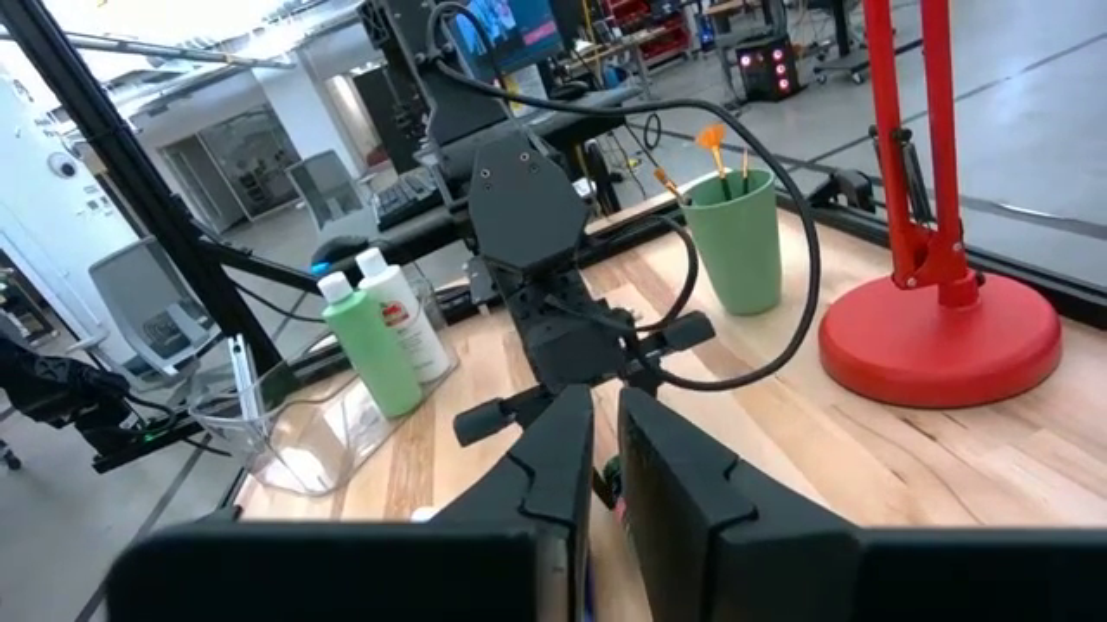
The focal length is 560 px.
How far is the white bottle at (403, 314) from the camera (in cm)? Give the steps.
True size: about 16.4 cm
Endpoints: (364, 253), (441, 374)
Size in pixels = sqrt((441 - 364)^2 + (374 - 253)^2) = 143 px
Distance from the camera = focal length * true size / size in pixels = 560 * 16.4 / 143 = 64.2 cm
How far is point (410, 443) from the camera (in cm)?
56.7
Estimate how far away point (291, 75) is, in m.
4.66
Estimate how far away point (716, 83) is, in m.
5.05
